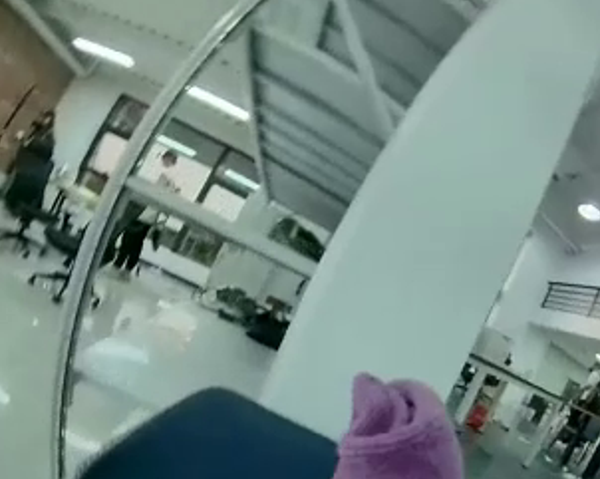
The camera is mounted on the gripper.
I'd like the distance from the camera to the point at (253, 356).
1.166 metres
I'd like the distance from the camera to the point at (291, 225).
1.807 metres
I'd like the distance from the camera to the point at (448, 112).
0.417 metres
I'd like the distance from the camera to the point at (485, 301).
0.376 metres
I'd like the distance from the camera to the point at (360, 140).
0.954 metres
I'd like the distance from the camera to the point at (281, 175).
1.798 metres
